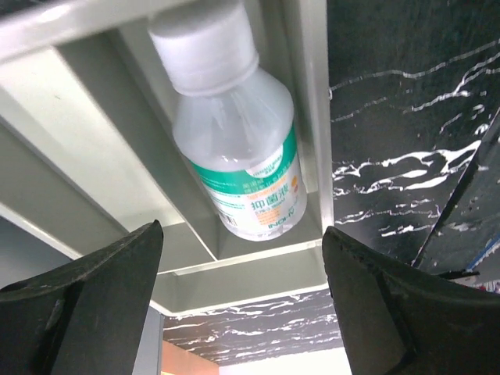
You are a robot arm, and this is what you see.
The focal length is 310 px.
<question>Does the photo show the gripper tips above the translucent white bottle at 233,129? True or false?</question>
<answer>false</answer>
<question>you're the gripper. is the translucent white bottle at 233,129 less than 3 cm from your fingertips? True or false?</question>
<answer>false</answer>
